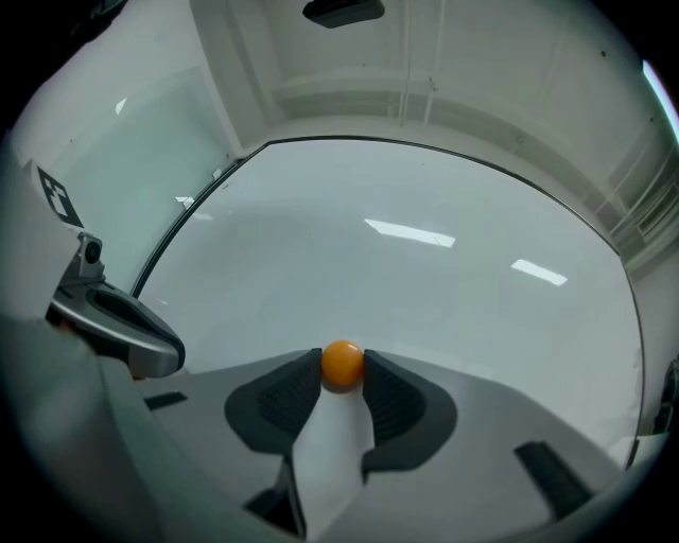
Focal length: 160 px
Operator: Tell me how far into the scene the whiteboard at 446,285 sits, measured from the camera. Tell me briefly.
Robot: 0.125 meters, roughly.
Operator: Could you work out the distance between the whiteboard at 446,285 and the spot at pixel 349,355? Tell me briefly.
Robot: roughly 0.100 meters
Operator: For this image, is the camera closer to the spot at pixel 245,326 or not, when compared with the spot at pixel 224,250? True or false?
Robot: True
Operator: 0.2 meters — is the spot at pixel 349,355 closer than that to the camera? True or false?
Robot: True
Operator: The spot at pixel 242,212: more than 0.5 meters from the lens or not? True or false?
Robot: False
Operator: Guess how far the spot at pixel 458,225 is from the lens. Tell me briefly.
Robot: Roughly 0.153 meters.
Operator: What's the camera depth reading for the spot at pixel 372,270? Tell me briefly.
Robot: Close to 0.140 meters.
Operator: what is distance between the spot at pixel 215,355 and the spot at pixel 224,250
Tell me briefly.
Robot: Just about 0.123 meters.
